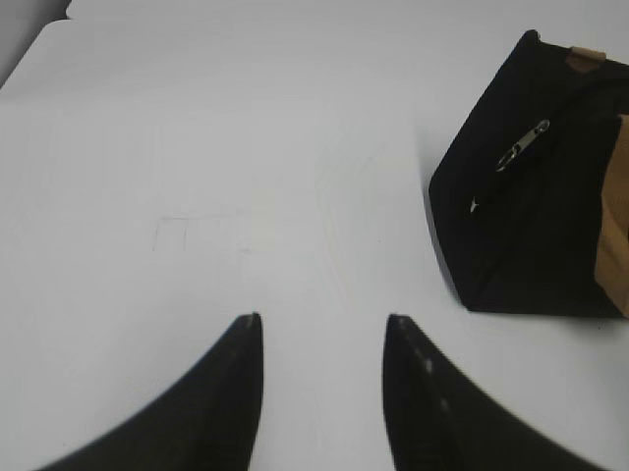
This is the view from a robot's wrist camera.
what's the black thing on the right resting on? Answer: a white surface
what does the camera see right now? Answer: A black item with tan parts and a small metallic piece sits at the right of a mostly empty white surface, with two dark gripper fingers at the bottom.
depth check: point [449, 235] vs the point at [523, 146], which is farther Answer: Point [449, 235], it's more distant.
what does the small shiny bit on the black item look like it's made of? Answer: metal, by the look of it
